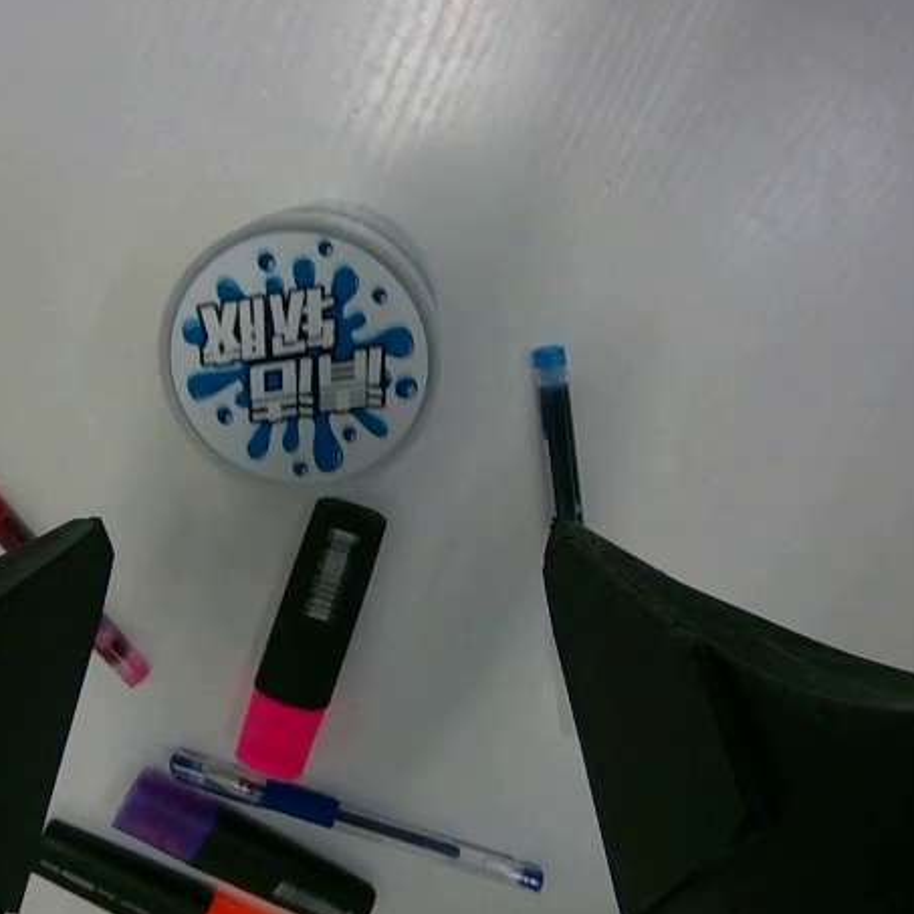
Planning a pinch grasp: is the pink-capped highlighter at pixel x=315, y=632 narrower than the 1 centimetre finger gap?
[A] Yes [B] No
[B]
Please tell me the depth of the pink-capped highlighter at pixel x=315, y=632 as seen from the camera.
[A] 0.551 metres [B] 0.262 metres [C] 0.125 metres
[B]
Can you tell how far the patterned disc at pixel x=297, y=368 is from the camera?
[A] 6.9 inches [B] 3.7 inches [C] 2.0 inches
[A]
